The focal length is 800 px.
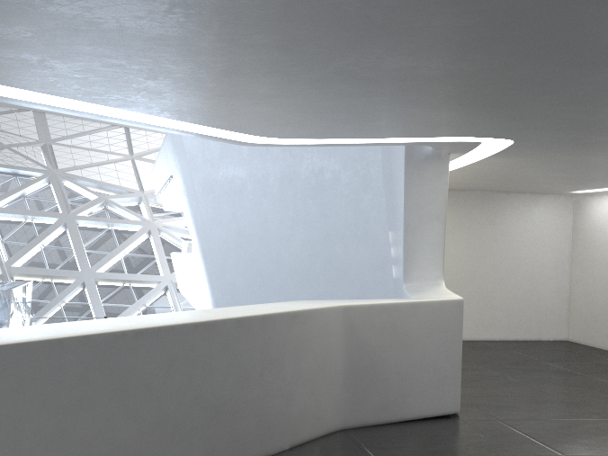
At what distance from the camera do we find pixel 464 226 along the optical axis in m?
20.7

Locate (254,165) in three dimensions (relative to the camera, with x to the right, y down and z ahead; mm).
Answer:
(-1240, -1556, 20168)

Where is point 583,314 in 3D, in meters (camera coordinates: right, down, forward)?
(7.15, 2.22, 20.62)

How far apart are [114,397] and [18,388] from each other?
3.52 ft

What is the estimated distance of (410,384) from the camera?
11.2m

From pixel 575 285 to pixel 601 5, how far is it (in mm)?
17370

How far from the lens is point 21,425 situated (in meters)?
6.17

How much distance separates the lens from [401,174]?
1301cm

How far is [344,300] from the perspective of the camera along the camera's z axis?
1115 centimetres

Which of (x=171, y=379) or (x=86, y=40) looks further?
(x=171, y=379)

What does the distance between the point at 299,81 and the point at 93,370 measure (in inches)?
119

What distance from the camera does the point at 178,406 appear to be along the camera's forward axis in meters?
7.77

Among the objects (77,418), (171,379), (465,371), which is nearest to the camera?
(77,418)

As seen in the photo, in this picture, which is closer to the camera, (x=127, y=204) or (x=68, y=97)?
(x=68, y=97)

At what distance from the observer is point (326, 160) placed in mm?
17869

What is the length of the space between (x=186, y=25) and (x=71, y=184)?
48.0 metres

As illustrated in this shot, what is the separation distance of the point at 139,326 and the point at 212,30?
3329 millimetres

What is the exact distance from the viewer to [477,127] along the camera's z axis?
31.0 feet

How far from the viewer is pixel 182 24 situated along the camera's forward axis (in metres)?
4.96

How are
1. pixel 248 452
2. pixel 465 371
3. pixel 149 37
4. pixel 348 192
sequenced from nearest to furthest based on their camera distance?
pixel 149 37
pixel 248 452
pixel 465 371
pixel 348 192

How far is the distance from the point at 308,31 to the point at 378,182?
37.5ft

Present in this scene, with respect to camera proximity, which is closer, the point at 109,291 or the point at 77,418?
the point at 77,418

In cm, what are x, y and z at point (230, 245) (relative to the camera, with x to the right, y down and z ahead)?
(-194, 45, 2100)
